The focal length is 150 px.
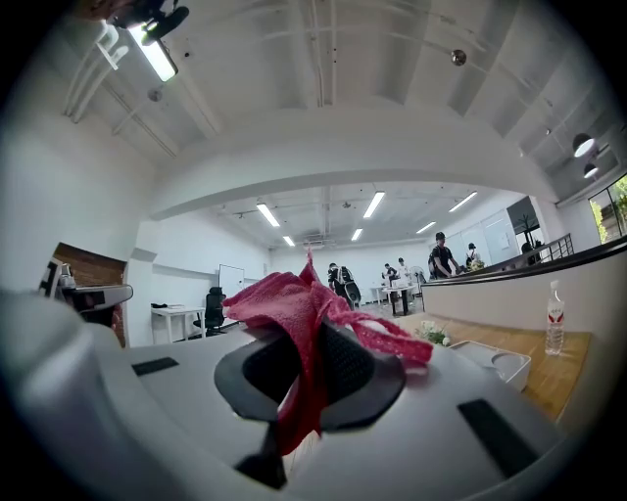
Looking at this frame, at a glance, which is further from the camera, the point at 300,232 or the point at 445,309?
the point at 300,232

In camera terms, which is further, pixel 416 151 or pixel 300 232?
pixel 300 232

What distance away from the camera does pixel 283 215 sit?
4.497 meters

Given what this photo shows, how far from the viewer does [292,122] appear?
1.548 metres

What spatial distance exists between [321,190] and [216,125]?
2.542 m

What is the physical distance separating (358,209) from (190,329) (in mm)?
5334

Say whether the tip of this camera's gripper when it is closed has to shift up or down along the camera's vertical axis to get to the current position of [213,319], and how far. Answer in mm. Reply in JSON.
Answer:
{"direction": "down", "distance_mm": 1488}

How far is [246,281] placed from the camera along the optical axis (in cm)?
448.8

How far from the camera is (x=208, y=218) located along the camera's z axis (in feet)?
10.225

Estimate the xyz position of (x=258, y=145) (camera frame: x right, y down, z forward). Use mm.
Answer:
(-675, -1205, 1502)

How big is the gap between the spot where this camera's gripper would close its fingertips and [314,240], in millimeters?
5654

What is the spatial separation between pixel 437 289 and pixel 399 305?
3986 mm

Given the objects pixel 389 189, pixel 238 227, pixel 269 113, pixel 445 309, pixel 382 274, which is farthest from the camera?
pixel 382 274

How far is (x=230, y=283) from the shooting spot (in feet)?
11.645

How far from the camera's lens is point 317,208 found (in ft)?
14.277

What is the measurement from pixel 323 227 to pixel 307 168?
13.604 feet

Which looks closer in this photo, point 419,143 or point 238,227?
point 419,143

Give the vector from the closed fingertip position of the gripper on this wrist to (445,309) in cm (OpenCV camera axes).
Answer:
(93.1, 39.8, 69.4)

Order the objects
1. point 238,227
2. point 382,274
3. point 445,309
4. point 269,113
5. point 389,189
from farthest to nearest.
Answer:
point 382,274, point 238,227, point 389,189, point 269,113, point 445,309

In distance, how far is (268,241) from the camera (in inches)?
223.16

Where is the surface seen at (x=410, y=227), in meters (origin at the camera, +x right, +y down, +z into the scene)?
(3.865, -0.756, 5.332)

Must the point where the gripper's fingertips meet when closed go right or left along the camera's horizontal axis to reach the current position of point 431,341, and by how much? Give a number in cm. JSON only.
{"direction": "right", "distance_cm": 53.8}

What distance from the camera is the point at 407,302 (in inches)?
139.30

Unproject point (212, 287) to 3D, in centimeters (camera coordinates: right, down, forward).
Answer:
(-245.2, 98.0, 306.1)

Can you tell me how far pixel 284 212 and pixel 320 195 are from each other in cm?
128.6

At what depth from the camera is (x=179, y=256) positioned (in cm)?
231.4

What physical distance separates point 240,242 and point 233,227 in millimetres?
531
